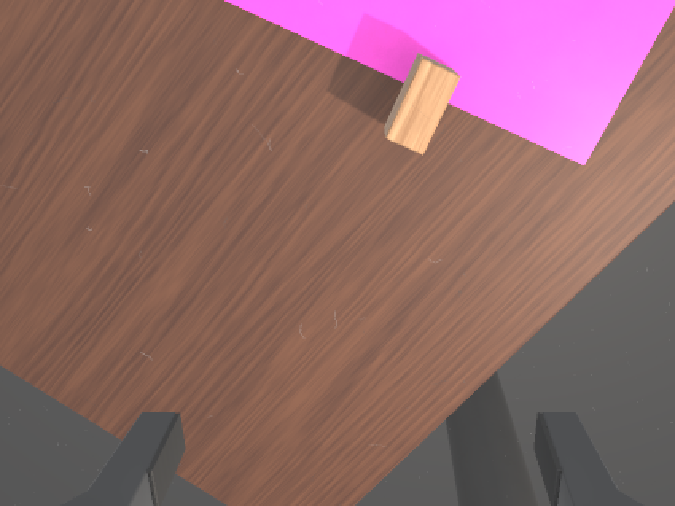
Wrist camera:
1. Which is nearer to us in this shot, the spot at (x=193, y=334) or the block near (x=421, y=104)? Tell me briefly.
The block near (x=421, y=104) sits closer.
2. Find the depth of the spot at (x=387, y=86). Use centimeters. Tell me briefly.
It's 46.4 cm away.
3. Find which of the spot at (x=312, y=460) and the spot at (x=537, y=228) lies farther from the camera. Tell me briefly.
The spot at (x=312, y=460) is deeper.
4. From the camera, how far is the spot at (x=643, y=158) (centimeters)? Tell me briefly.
The depth is 47.1 cm.
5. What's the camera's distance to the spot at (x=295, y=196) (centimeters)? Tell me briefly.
It's 50.1 cm away.
